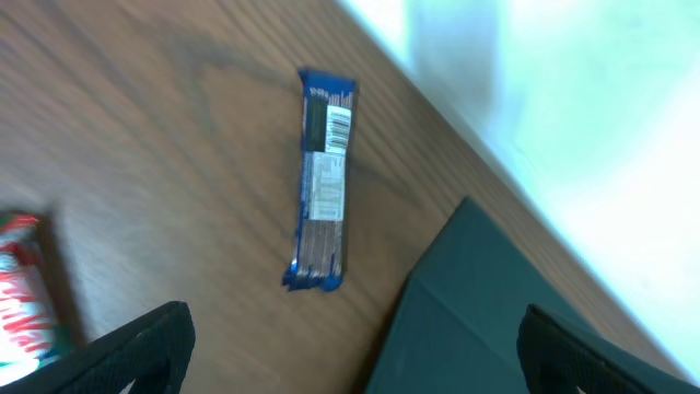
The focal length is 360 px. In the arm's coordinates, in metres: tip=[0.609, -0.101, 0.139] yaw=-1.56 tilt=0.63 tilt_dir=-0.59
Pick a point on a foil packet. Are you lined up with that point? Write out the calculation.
Foil packet: at (317, 267)
Spot straight below the gripper: (266, 259)
Gap right in the picture ≈ 0.028 m
Gap up in the picture ≈ -0.003 m
Picture right, in the arm's axes = (cos(yaw), sin(yaw)) = (cos(-1.56), sin(-1.56)) = (0.011, -1.000)
Picture up, in the arm's axes = (-sin(yaw), cos(yaw)) = (1.000, 0.011)
Move = gap right · picture right + gap up · picture up = 0.028 · (0.011, -1.000) + (-0.003) · (1.000, 0.011) = (-0.003, -0.028) m
Target = tip + move = (0.609, -0.101) + (-0.003, -0.028) = (0.606, -0.129) m
Distance to move = √((-0.003)² + (-0.028)²) = 0.028 m
Lined up (within 0.02 m)? 0.028 ≥ 0.02, so no
